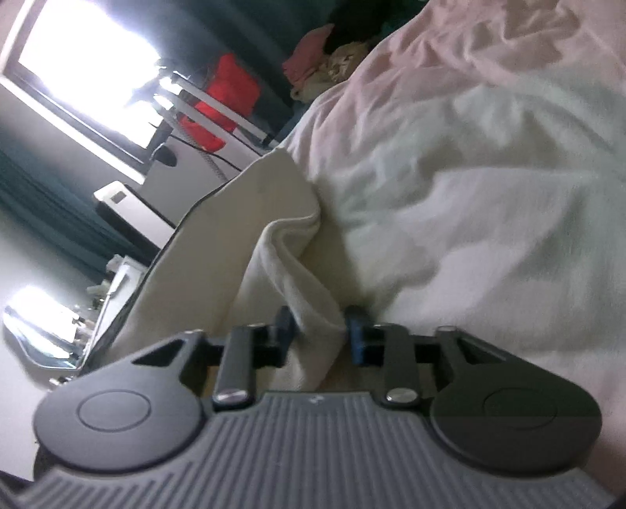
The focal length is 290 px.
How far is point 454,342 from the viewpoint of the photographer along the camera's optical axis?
78mm

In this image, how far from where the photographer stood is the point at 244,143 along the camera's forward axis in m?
0.818

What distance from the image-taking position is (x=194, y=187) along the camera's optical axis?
4.801 ft

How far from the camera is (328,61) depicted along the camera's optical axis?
0.874 meters

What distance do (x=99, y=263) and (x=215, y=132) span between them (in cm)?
142.1

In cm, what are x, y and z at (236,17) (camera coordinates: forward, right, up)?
(86.8, -33.6, 94.0)

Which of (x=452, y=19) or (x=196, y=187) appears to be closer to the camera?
(x=452, y=19)

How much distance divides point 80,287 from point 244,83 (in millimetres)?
1699

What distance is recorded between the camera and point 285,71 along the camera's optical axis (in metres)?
0.992

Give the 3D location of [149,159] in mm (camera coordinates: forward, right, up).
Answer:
(1386, -956, 502)

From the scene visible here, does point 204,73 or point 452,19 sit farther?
point 204,73

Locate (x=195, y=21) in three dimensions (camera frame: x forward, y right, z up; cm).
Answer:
(84.7, -51.3, 94.1)

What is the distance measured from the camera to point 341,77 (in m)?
0.836

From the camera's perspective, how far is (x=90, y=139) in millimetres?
1197

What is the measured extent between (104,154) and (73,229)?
0.532 m

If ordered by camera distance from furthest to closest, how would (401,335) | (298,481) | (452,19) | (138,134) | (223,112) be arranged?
(138,134)
(223,112)
(452,19)
(401,335)
(298,481)

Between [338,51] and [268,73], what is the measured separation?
1.142 ft

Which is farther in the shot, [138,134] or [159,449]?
[138,134]

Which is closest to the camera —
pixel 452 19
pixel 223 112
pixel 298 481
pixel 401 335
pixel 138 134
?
pixel 298 481

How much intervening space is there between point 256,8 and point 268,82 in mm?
348

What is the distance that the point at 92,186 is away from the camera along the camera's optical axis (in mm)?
1316

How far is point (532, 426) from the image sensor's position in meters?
0.038

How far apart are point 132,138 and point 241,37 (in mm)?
849
